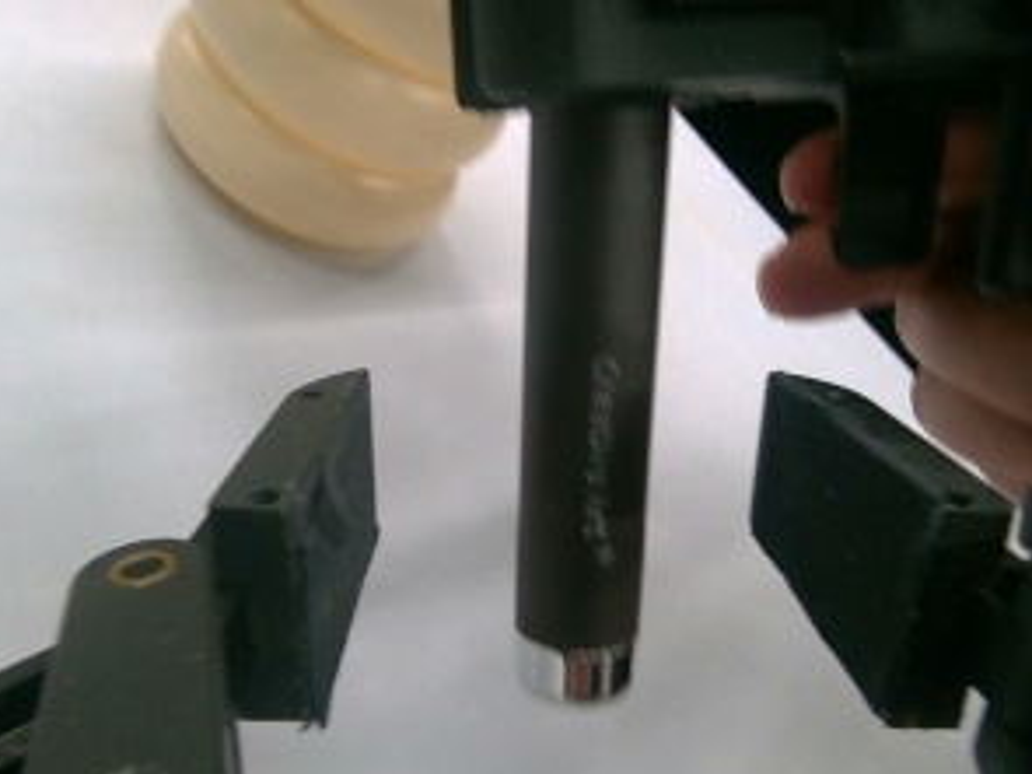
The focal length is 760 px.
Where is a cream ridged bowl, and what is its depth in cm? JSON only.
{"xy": [309, 120], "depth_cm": 20.8}
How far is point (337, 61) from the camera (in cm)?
19.6
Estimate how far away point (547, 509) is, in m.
0.11
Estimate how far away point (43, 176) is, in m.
0.20
